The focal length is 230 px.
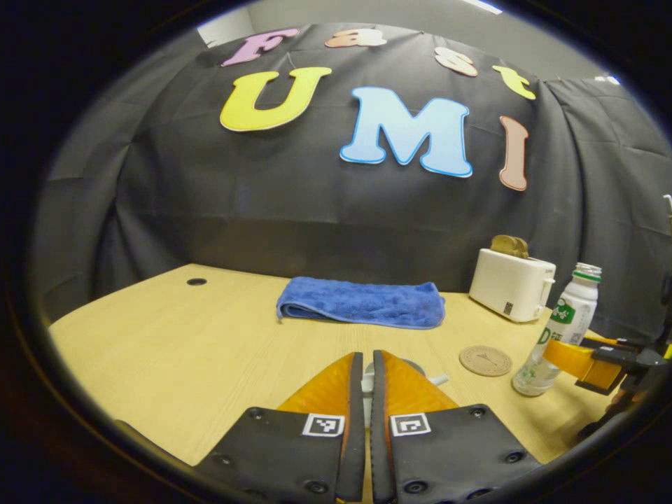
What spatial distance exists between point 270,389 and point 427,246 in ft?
1.86

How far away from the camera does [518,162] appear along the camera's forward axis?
52.4 centimetres

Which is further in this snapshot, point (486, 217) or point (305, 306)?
point (486, 217)

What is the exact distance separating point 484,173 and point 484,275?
36.9 centimetres

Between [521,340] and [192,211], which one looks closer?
[521,340]

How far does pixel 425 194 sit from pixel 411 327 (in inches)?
16.57

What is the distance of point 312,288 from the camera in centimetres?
51.2

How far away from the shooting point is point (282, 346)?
31.1 centimetres

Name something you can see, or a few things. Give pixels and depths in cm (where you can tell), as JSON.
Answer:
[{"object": "bottle", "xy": [563, 325]}, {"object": "folded blue towel", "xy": [363, 302], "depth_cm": 45.1}, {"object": "round brown coaster", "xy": [486, 361], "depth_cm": 25.5}]

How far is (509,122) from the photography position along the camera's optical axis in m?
0.49

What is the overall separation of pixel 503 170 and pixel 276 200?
29.28 inches

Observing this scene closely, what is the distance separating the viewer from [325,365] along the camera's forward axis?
0.28 meters

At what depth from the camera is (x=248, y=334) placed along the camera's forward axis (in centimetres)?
33.2

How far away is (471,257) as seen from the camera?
602 mm

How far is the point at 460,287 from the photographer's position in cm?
62.5

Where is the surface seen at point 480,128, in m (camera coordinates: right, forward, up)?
(0.471, 0.521, 0.487)

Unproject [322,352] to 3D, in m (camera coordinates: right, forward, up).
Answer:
(-0.025, 0.308, -0.174)

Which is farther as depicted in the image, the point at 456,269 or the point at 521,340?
the point at 456,269
